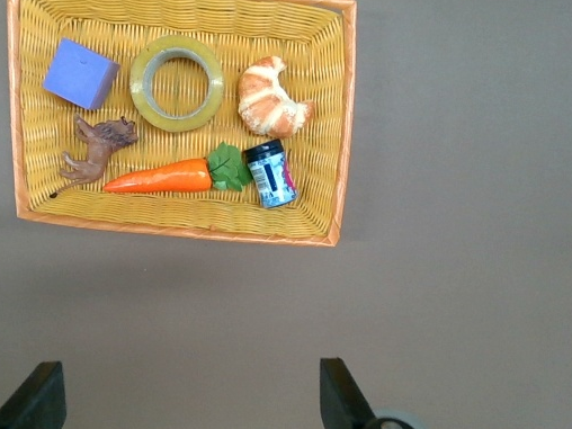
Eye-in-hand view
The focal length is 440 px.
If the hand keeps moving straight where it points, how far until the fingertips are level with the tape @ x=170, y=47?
39.0 centimetres along the approach axis.

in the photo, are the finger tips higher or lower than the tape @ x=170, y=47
The finger tips are lower in the photo.

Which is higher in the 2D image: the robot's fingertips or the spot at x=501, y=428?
In the 2D image, the robot's fingertips appear higher than the spot at x=501, y=428.

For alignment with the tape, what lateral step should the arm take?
Looks like 4.8 centimetres left.

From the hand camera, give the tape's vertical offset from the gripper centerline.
Jog 21.0 centimetres up.

